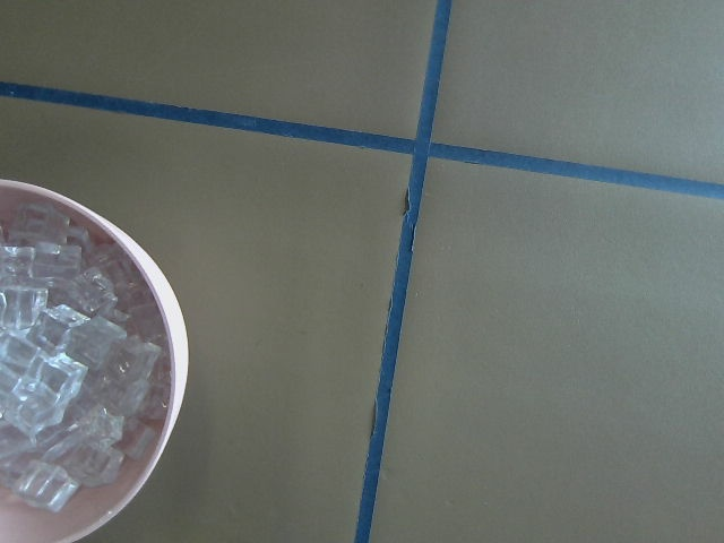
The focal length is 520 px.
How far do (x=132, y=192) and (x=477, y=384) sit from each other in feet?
0.91

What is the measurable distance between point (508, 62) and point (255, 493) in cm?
35.1

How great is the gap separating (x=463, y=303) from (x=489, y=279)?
0.03m

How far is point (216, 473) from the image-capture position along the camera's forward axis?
37.4cm

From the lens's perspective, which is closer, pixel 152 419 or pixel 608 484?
pixel 152 419

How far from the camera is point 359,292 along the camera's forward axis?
36.8 centimetres

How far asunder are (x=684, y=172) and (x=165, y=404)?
1.237ft

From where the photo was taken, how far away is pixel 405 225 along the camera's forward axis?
1.199 ft

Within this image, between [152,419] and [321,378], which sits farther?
[321,378]

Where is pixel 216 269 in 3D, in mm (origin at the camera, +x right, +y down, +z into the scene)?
(-103, 0, 369)

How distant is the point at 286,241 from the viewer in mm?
367

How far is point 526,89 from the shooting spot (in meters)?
0.36

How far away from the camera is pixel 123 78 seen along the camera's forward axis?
36.5 cm

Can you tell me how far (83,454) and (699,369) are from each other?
1.351 feet

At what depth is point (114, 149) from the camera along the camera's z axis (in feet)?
1.20

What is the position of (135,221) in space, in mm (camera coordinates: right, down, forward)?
(-161, -34, 368)

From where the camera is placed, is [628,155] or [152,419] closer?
[152,419]

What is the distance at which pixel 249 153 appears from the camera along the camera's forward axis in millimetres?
365

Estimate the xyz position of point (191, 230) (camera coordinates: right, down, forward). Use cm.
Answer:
(-12.1, -2.8, 36.8)

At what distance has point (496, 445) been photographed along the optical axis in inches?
14.59

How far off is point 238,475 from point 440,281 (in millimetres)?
200
